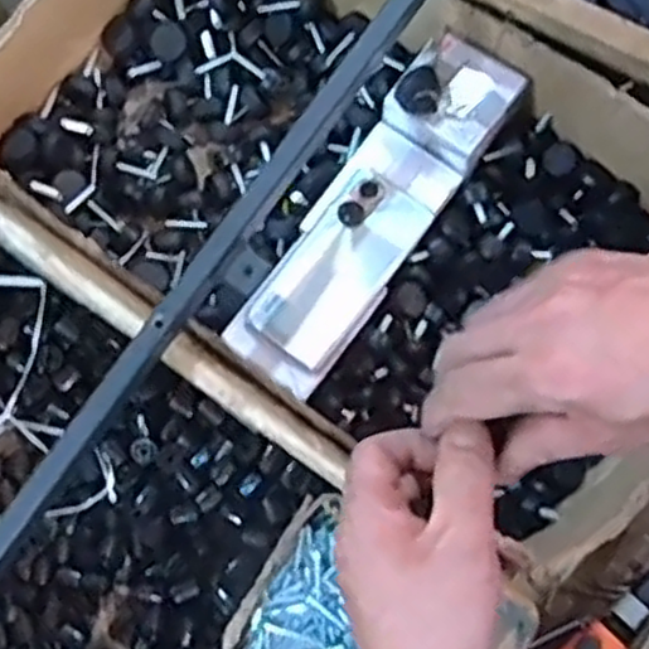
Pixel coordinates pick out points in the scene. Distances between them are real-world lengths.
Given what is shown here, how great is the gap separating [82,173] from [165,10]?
16.9 centimetres

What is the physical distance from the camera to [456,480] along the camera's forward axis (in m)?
0.425

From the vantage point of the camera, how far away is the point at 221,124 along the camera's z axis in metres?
0.805

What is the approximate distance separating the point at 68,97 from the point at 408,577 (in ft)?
1.857

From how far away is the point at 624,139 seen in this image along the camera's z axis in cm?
71.6

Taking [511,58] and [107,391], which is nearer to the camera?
[107,391]

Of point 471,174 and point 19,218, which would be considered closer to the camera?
point 19,218

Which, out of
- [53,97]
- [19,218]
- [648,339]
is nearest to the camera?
[648,339]

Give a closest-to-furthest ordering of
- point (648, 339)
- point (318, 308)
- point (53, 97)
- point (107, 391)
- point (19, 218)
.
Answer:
1. point (648, 339)
2. point (107, 391)
3. point (19, 218)
4. point (318, 308)
5. point (53, 97)

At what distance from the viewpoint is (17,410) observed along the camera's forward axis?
744 mm

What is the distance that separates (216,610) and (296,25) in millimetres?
499

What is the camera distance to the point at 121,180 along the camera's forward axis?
0.789 m

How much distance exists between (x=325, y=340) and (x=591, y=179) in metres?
0.255

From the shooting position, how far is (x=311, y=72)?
2.651 ft

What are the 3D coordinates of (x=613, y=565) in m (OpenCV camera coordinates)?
(0.251, 0.210, 0.795)

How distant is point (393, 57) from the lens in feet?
2.624

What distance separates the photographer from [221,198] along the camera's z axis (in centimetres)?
79.4

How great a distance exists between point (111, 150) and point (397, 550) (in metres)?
0.508

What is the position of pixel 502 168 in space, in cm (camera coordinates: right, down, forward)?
(14.6, -12.8, 76.0)

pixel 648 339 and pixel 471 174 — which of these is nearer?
pixel 648 339

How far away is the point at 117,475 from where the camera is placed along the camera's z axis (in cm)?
72.9

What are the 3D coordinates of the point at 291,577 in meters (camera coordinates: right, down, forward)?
(-0.025, 0.191, 0.683)

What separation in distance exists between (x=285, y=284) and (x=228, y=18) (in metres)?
0.265
